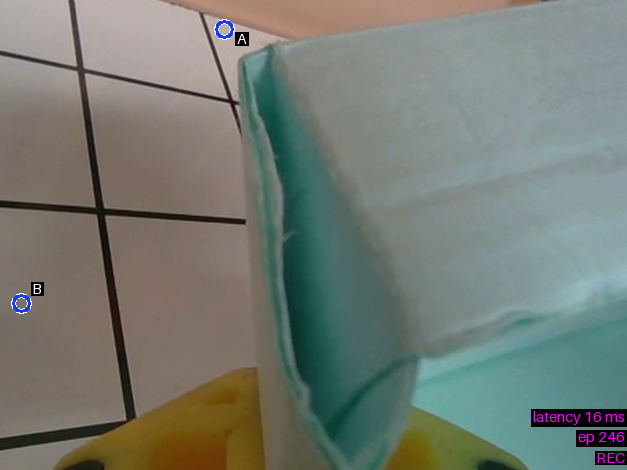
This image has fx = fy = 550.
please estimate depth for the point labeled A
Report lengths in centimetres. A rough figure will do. 41
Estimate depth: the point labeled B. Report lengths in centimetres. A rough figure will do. 21
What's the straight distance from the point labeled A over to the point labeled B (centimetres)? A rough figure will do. 28
